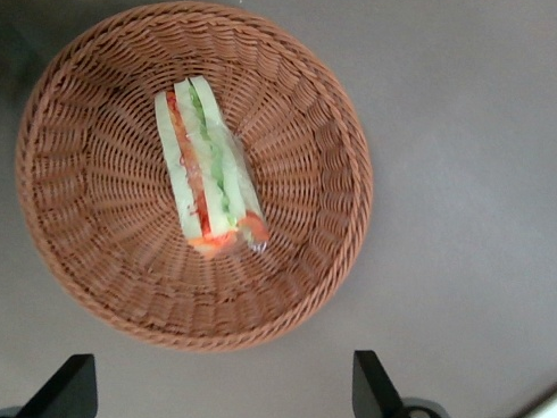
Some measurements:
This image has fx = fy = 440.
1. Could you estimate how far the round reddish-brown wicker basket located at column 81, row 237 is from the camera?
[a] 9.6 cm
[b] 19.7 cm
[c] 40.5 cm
[c] 40.5 cm
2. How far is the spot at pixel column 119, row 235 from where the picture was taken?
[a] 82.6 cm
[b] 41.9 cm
[b] 41.9 cm
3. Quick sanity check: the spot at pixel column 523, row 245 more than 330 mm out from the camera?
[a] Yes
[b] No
[a] Yes
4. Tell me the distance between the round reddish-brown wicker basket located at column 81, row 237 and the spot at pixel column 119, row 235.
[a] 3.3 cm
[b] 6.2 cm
[a] 3.3 cm
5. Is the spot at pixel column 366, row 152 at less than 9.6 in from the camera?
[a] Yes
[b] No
[b] No
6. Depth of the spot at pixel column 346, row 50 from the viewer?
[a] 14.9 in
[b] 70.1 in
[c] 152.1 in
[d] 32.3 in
[a] 14.9 in
